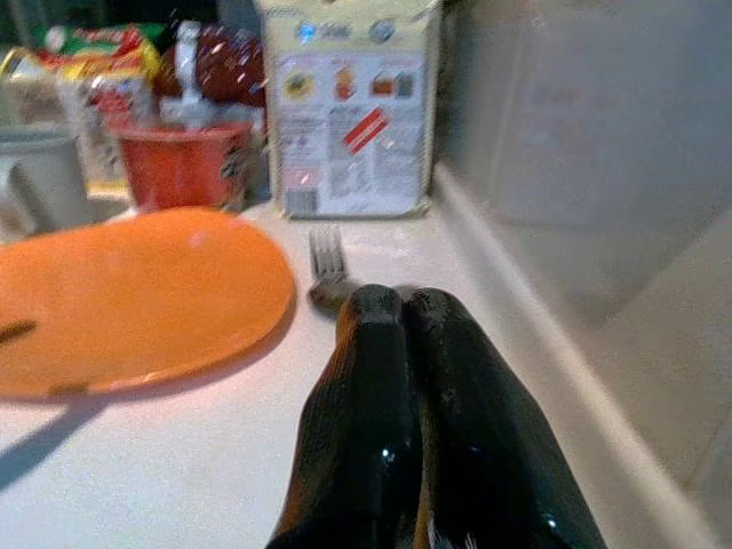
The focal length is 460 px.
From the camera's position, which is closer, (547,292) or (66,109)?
(547,292)

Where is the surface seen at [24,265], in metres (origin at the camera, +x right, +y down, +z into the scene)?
(-0.241, -0.003, 0.325)

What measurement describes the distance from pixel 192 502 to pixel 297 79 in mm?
340

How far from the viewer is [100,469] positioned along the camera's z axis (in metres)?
0.184

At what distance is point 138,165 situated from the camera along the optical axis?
414mm

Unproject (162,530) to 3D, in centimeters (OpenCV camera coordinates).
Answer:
(-7.1, 9.1, 16.2)

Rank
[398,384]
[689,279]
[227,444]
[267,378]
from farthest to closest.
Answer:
[267,378] > [227,444] > [689,279] > [398,384]

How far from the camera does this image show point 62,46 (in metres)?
0.558

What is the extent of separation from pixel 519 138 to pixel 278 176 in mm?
236

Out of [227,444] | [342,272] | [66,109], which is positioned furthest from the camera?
[66,109]

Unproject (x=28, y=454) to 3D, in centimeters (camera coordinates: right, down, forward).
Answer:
(-13.9, 7.6, 19.0)

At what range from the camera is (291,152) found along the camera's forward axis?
16.68 inches

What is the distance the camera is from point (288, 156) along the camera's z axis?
1.394 ft

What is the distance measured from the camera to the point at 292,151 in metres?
0.423

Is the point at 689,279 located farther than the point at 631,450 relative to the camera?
No

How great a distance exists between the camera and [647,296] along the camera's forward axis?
16.6 cm

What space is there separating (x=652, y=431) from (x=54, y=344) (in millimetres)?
292

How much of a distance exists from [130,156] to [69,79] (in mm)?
155

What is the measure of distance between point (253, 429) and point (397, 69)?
321 mm

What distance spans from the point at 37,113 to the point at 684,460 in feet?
1.998

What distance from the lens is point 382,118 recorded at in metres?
0.415

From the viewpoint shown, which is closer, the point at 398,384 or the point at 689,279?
the point at 398,384

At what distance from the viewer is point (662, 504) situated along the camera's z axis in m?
0.151
